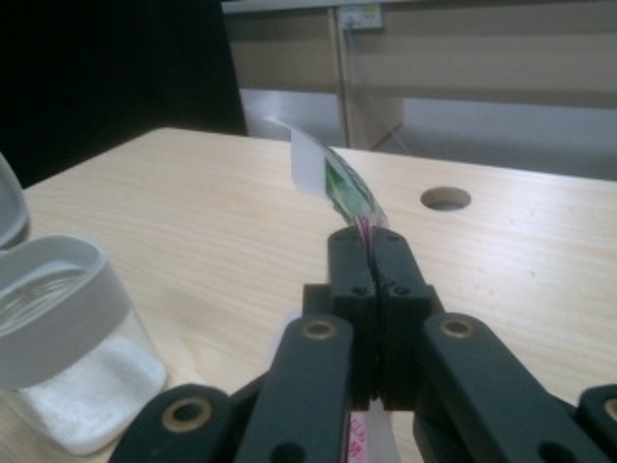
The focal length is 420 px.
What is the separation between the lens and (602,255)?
12.53 inches

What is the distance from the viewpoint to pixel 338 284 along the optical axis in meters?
0.08

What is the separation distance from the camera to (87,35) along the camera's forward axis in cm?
110.3

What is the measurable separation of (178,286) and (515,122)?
2188mm

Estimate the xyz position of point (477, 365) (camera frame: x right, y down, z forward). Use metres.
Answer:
(0.025, 0.020, 0.060)

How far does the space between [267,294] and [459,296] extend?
14.9 cm

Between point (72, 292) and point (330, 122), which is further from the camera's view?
point (330, 122)

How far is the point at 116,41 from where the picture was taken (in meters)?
1.18

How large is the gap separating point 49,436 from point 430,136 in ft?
6.98

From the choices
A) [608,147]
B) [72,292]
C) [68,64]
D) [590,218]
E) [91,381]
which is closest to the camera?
[72,292]

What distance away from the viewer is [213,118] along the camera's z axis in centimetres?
146.9

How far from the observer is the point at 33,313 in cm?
19.6

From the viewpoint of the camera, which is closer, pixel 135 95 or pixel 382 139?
pixel 135 95

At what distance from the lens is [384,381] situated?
7.9 cm

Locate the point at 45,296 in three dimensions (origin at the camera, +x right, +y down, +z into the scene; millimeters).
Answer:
(-153, 38, 249)

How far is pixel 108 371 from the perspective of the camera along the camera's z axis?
245 mm

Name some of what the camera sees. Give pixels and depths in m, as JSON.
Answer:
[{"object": "jar", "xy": [51, 338], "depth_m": 0.203}]

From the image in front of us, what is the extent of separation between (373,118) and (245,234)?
1.73 metres
